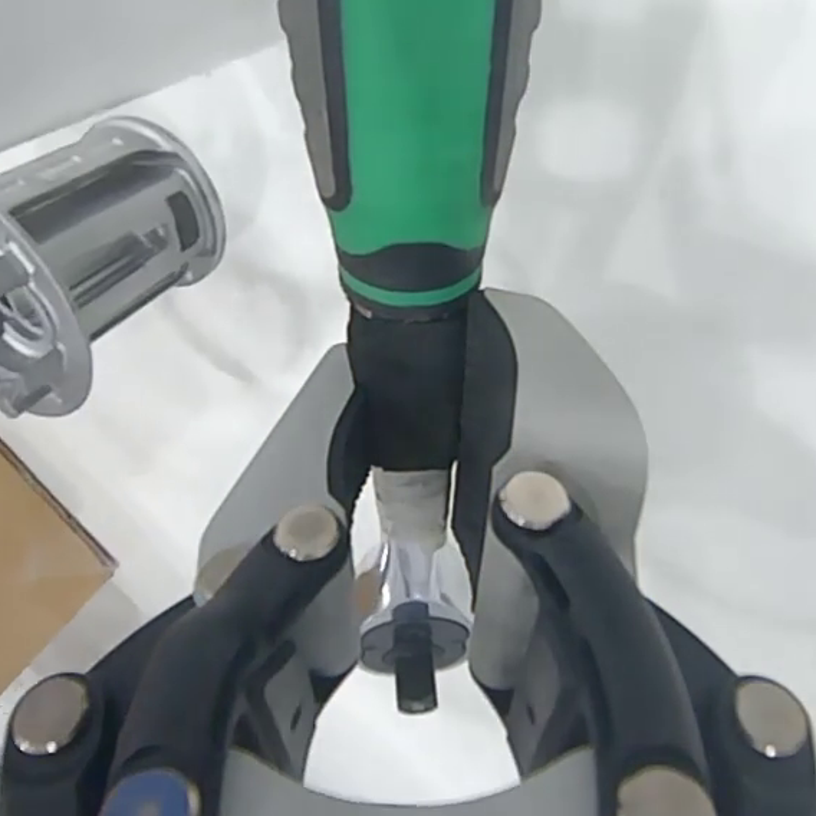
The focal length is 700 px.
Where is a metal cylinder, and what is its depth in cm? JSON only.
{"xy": [12, 270], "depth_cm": 12.4}
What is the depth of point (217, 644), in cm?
7.1
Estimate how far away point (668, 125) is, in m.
0.12
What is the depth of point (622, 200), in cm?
12.9
